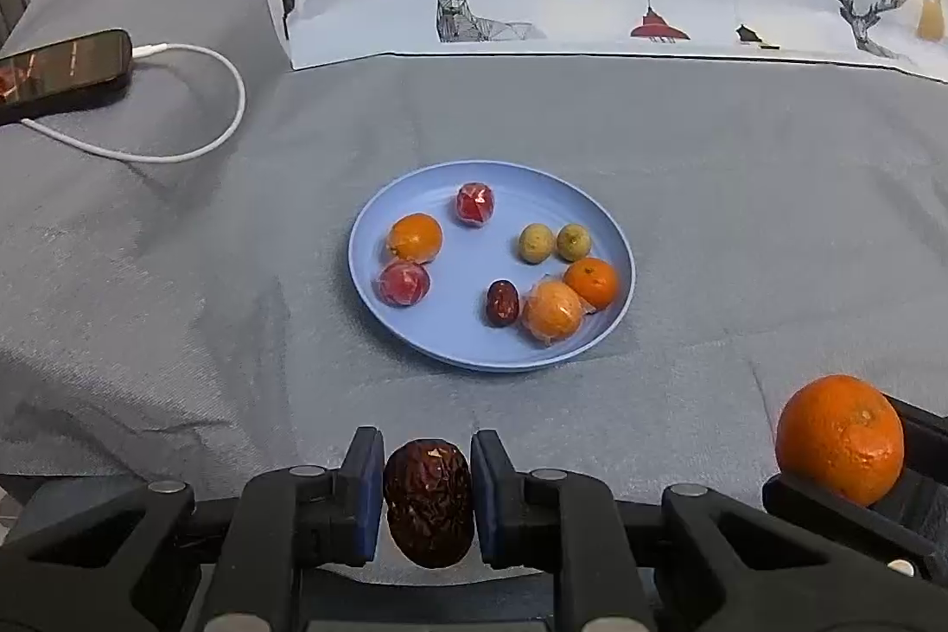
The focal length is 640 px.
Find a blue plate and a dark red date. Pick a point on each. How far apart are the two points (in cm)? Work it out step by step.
Blue plate: pixel (447, 325), depth: about 42.4 cm
Dark red date: pixel (504, 306), depth: about 41.7 cm
Gap in the image plane: about 3.9 cm
Depth gap = 42.4 - 41.7 = 0.7 cm
Straight-line distance = sqrt(gap in the image plane^2 + depth gap^2) = sqrt(3.9^2 + 0.7^2) = 4.0 cm
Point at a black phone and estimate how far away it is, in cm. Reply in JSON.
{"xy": [77, 72], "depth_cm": 32.8}
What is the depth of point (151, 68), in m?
0.366
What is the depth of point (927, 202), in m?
0.525
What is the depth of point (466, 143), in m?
0.566
